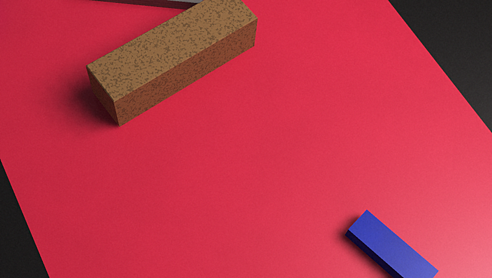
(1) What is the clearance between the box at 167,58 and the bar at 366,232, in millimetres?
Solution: roughly 181 millimeters
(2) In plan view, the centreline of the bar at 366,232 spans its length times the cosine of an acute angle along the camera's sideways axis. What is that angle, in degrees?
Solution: roughly 43°
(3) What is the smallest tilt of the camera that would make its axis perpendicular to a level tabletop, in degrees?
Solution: roughly 27°
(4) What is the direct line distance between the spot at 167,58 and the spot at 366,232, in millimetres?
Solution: roughly 212 millimeters
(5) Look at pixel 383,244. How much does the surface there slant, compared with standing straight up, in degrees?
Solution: roughly 90°
